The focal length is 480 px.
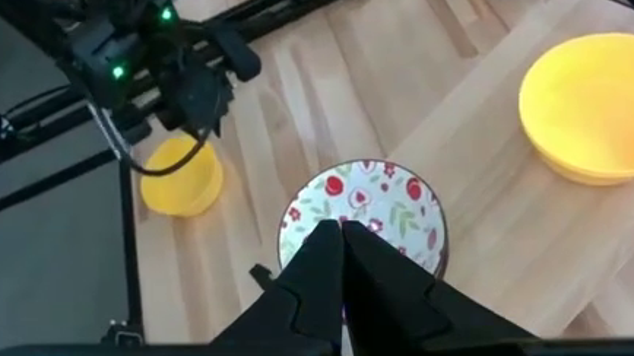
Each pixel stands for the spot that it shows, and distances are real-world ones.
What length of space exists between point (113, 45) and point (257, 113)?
28.5 cm

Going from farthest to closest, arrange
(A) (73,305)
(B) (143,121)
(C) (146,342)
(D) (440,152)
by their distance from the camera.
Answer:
(A) (73,305), (C) (146,342), (B) (143,121), (D) (440,152)

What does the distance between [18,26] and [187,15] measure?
29.0cm

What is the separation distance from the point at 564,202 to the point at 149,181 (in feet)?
1.682

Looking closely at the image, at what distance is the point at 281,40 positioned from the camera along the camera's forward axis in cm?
74.6

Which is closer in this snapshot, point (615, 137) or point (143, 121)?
point (615, 137)

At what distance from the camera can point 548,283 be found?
0.363 meters

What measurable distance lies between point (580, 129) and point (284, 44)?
19.08 inches

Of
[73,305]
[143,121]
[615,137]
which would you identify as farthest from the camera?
[73,305]

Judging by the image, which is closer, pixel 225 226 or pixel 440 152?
pixel 440 152

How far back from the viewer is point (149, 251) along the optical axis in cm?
66.8

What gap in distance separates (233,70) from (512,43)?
300mm

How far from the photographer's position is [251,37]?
2.487ft

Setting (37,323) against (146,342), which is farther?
(37,323)

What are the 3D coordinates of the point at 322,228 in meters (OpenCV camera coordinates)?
(0.001, 0.010, 0.100)

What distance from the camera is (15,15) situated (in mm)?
602

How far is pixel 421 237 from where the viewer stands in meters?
0.343

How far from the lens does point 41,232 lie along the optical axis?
6.366ft

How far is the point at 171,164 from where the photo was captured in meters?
0.664

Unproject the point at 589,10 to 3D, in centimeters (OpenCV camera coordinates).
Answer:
(25.2, -15.5, 43.9)

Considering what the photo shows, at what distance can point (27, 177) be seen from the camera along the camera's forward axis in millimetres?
2104

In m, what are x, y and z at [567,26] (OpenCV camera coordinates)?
(0.233, -0.141, 0.441)

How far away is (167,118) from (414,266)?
0.485m
